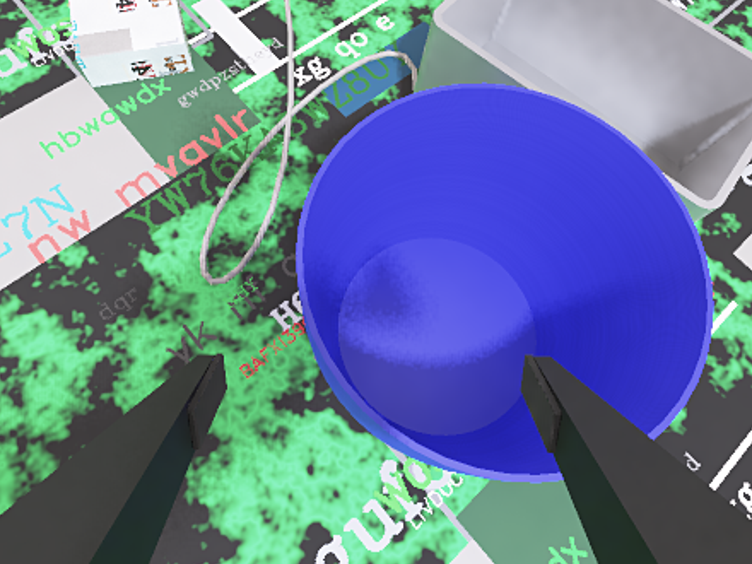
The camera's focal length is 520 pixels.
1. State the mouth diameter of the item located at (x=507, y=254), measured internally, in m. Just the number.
0.153
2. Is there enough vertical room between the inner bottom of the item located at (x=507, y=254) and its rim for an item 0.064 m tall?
yes
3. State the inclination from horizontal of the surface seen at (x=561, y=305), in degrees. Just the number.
75
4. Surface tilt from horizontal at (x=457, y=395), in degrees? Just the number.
0
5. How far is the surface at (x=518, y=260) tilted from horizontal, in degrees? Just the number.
71
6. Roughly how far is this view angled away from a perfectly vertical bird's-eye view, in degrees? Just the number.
20
